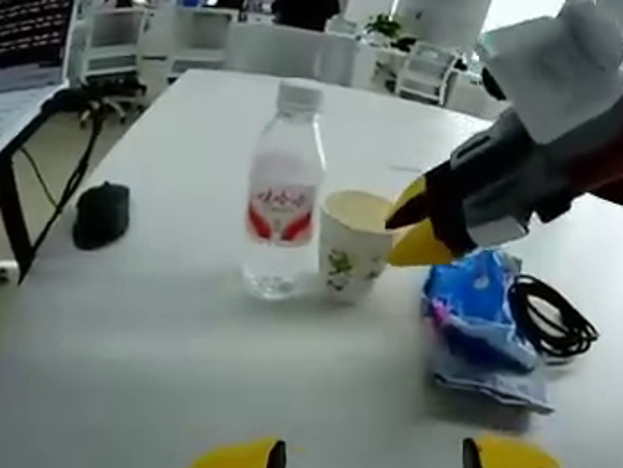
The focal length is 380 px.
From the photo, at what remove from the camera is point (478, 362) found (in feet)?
0.893

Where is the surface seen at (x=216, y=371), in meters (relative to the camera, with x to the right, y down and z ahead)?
(-0.068, 0.093, 0.247)

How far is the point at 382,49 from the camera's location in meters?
3.175

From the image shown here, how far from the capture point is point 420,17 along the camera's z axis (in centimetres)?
515.6

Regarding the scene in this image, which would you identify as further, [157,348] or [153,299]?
[153,299]

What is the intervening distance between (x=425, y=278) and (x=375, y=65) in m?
3.595

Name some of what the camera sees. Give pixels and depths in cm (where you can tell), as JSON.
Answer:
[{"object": "bottle", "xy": [283, 195], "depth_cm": 25.6}, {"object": "packet", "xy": [481, 321], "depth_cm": 26.8}, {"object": "cable", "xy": [559, 324]}, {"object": "paper cup", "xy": [352, 247], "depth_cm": 28.8}, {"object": "mouse", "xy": [103, 215], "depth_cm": 33.4}, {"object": "table", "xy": [148, 369], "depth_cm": 23.6}]

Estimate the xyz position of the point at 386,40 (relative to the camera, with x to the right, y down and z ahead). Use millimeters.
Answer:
(675, -1980, 3459)

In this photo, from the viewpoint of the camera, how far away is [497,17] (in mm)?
3685

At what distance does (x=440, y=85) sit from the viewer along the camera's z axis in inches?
130.52

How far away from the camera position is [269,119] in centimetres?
70.7

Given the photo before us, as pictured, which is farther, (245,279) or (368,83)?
(368,83)

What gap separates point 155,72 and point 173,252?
302.6 cm

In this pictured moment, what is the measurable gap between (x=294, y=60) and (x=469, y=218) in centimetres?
107.8

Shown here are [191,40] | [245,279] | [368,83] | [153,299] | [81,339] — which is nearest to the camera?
[81,339]

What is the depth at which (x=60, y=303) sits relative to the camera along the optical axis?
266 millimetres

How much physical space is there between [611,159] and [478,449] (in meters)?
0.160

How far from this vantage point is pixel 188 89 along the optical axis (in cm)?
83.3
